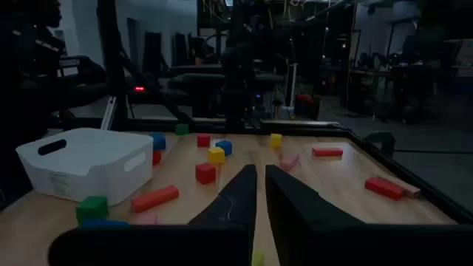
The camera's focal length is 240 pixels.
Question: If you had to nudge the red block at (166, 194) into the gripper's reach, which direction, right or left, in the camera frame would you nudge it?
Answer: Right

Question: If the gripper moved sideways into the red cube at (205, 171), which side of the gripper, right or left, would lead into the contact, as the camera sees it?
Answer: Left

